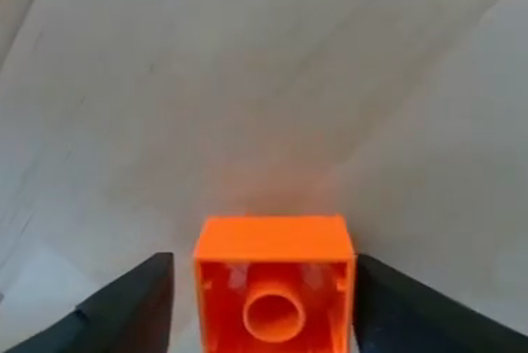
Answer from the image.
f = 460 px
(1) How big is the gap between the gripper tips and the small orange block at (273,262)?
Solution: ~15 millimeters
